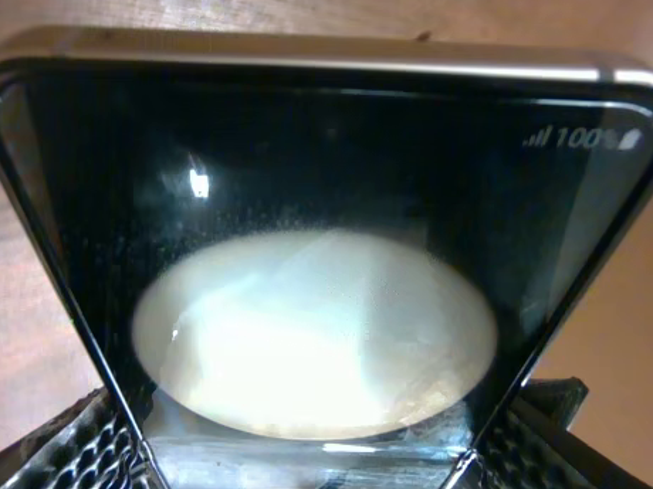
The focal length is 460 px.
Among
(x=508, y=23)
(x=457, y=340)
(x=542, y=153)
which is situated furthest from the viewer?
(x=508, y=23)

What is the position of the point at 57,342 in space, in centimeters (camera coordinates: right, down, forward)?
(-10.0, 3.6, 16.7)

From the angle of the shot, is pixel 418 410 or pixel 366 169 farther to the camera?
pixel 418 410

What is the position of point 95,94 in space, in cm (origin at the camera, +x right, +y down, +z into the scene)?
(-2.6, -1.7, 5.2)

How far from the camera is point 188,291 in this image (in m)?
0.07

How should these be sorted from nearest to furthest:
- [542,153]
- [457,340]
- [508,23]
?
[542,153]
[457,340]
[508,23]

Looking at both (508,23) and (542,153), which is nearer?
(542,153)

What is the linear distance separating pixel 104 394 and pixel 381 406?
0.170 ft

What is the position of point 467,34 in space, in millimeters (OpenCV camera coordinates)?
(50, -74, 163)

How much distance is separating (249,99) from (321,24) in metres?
0.07

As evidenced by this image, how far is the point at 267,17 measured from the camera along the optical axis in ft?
0.34

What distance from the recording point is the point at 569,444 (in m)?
0.07

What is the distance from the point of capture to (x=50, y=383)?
7.55 inches

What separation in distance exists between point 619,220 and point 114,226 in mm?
70

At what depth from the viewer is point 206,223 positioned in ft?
0.21

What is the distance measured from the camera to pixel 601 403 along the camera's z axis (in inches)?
33.59

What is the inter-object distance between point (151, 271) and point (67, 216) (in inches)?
0.55

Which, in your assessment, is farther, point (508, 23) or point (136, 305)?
point (508, 23)

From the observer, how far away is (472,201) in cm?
6.3

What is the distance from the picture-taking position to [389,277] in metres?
0.07

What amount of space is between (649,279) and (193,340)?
0.92 metres

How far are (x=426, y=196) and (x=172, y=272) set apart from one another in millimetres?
39

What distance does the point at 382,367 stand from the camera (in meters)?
0.08
